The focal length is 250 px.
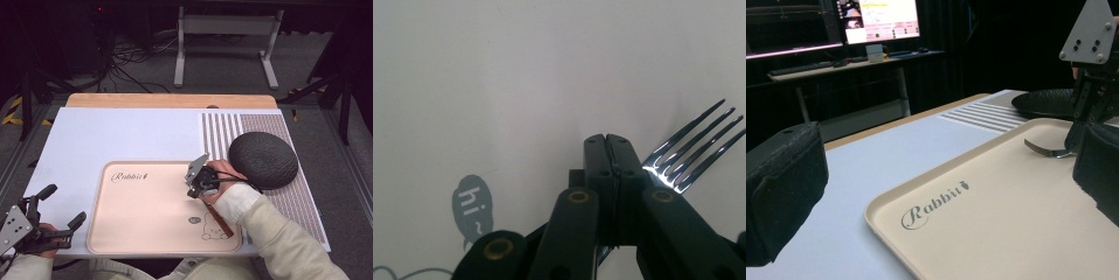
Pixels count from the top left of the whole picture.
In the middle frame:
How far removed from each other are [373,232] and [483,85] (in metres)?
0.085

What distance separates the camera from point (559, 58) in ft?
0.450

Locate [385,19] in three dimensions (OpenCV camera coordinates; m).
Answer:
(-0.092, -0.064, 0.143)

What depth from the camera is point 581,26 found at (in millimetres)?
141

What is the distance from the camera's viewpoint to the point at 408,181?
12.7 cm

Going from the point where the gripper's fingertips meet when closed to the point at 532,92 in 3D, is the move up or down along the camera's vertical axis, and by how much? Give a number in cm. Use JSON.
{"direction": "up", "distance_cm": 3.1}

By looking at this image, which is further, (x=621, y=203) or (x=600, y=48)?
(x=600, y=48)

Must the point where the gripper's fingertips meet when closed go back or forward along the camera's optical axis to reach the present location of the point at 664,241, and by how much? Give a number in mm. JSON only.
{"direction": "back", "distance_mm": 58}

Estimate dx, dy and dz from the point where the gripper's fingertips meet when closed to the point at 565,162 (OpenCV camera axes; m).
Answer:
(-0.016, 0.005, 0.016)

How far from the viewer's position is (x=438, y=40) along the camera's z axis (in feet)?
0.460

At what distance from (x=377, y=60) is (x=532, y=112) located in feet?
0.277

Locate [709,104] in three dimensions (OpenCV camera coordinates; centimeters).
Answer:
(8.1, -1.9, 13.0)

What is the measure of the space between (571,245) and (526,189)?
0.245 feet

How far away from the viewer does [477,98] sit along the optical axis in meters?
0.134

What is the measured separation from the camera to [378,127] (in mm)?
132

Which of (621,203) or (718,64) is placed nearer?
(621,203)

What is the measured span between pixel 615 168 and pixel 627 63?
8.0 centimetres

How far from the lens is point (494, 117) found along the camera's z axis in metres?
0.132

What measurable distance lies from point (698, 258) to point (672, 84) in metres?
0.108

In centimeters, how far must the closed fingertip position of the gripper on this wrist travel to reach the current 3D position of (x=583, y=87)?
4.1

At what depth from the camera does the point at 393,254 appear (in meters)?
0.122

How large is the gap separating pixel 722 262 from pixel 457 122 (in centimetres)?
12.3

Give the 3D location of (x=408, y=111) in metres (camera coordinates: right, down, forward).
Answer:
(-0.075, -0.014, 0.133)

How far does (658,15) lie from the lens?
0.141 meters
